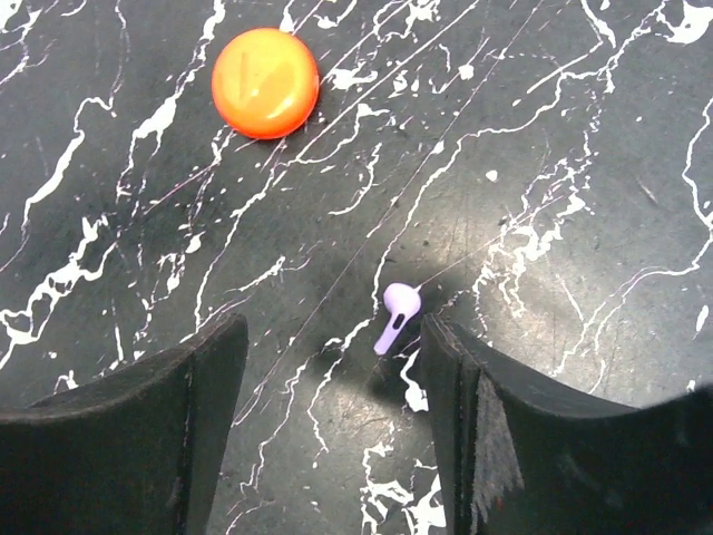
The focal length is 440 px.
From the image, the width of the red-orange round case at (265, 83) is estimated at 5.0 cm.
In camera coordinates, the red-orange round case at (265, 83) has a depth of 19.2 cm.
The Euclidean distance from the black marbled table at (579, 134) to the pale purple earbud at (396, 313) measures 11.1 cm.
